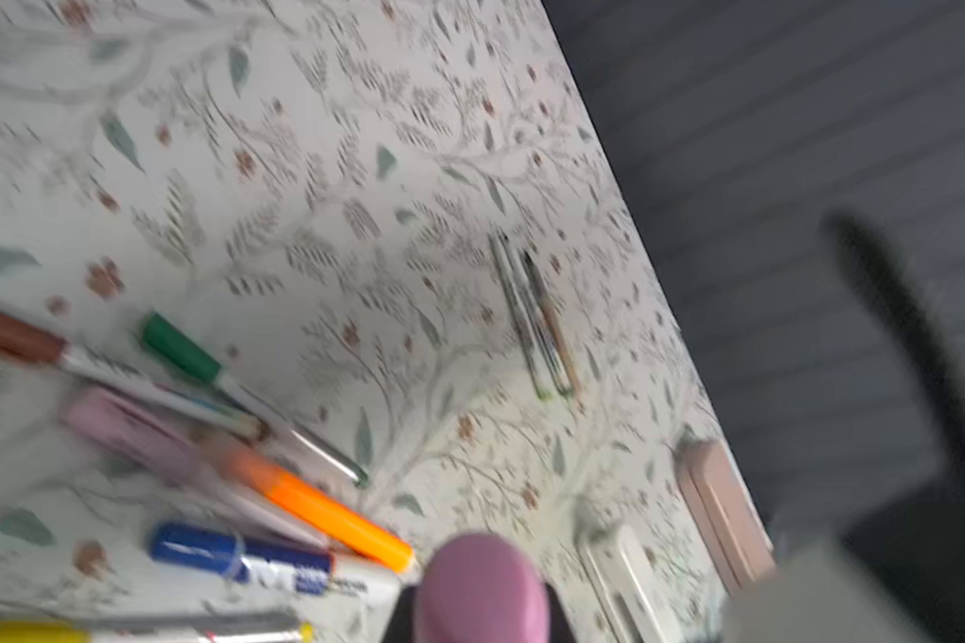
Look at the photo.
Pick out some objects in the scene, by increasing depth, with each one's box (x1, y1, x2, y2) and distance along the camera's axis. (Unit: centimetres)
- pink eraser: [63, 387, 207, 485], 28.0 cm
- blue marker: [148, 522, 403, 604], 29.1 cm
- bright green object: [141, 313, 222, 385], 30.8 cm
- green marker: [140, 313, 368, 486], 30.8 cm
- orange marker: [206, 432, 413, 573], 31.1 cm

